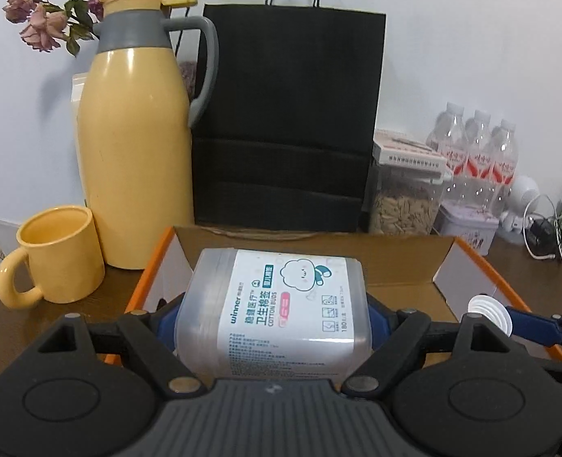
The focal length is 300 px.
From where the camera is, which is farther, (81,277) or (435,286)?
(435,286)

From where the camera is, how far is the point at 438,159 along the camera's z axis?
0.345 m

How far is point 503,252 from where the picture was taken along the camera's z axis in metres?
0.436

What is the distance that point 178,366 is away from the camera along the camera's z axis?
0.066 meters

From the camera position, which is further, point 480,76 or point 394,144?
point 480,76

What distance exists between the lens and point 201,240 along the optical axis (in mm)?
294

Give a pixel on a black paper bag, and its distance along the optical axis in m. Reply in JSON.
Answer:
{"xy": [289, 121], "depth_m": 0.387}

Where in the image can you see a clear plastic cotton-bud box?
(277,308)

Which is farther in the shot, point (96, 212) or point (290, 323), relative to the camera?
point (96, 212)

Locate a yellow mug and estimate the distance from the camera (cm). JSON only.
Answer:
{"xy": [53, 255], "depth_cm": 23.2}

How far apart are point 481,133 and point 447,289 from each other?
0.311 m

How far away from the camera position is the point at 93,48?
43.7cm

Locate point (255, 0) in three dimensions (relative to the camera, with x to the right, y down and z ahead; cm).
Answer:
(-3.9, -37.3, 39.4)

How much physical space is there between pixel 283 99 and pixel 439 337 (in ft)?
1.179

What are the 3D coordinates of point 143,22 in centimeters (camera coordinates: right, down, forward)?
(-13.9, -20.9, 23.4)

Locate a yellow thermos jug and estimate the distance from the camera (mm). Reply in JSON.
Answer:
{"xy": [134, 141], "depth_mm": 267}

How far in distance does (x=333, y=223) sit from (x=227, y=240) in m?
0.189

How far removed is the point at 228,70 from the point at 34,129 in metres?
0.541

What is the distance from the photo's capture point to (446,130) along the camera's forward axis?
44.4 centimetres

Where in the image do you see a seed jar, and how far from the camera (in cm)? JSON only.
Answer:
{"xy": [403, 202], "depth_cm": 40.3}

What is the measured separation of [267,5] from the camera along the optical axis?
1.063 feet

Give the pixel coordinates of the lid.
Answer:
(488, 312)

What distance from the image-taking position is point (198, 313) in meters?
0.102
